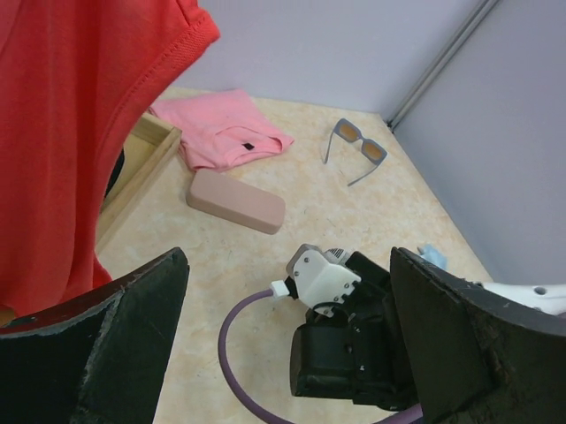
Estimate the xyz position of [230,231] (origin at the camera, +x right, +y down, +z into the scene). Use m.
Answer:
(-0.093, 0.032, 0.566)

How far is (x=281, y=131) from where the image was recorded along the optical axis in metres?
0.79

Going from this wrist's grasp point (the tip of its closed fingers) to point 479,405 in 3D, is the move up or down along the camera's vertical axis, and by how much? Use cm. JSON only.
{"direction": "down", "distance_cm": 2.6}

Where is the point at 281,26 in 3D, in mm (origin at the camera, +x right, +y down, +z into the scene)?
(-12, -386, 712)

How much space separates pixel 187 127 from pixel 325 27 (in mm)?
381

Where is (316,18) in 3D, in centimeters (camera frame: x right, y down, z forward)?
(6.0, -40.9, 72.1)

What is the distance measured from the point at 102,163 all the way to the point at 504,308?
0.17m

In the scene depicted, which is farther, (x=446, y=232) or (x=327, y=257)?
(x=446, y=232)

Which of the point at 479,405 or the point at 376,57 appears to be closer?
the point at 479,405

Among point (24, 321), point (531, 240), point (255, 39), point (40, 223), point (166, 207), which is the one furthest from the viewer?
point (531, 240)

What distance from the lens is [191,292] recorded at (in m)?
0.48

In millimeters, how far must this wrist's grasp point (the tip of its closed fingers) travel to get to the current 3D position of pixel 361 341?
175

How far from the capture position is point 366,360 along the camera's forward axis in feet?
0.91

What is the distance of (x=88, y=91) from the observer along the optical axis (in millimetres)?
137

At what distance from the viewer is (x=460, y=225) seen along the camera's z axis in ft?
2.94

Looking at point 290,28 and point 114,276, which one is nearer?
point 114,276

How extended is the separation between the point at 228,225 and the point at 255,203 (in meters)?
0.06

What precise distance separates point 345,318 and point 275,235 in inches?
9.94

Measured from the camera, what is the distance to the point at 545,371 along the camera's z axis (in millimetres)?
59

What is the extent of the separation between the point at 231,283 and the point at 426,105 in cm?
79.7

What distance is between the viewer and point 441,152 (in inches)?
37.65

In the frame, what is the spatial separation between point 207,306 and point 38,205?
320 millimetres

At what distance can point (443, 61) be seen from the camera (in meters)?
0.92

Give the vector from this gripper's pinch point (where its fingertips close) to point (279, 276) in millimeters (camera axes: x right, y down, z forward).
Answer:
(-13, 84, 404)

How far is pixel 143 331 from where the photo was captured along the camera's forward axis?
105 millimetres

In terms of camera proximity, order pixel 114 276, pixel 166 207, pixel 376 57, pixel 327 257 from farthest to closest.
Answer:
pixel 376 57
pixel 166 207
pixel 114 276
pixel 327 257

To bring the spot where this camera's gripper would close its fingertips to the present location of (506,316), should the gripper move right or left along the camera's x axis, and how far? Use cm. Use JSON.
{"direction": "right", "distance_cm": 4.7}
